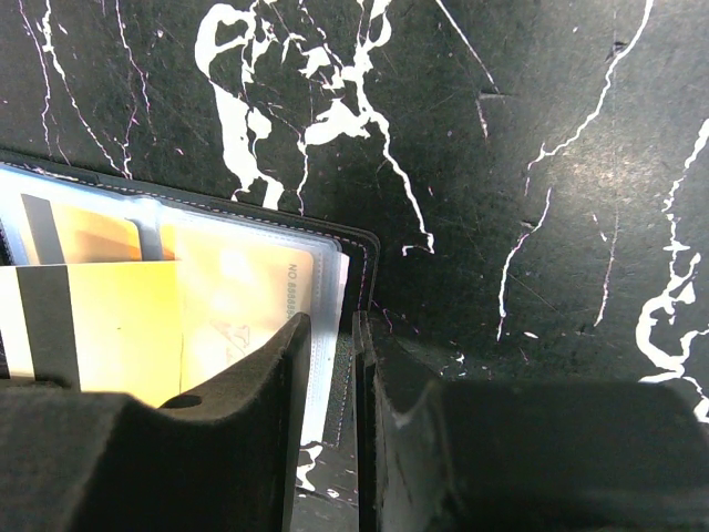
Less than 29cm between the lens and pixel (335, 464)? Answer yes or no.
Yes.
Seen from the camera, which is farther off, pixel (392, 261) or pixel (665, 159)?
pixel (392, 261)
Is pixel (619, 239) out past 5cm from the camera? Answer yes or no.
Yes.
What's the camera depth reading for pixel (363, 30)? Use cm. Digits only.
10.7
Guess how far pixel (101, 134) is from the lens. Use cm. Digits only.
14.4
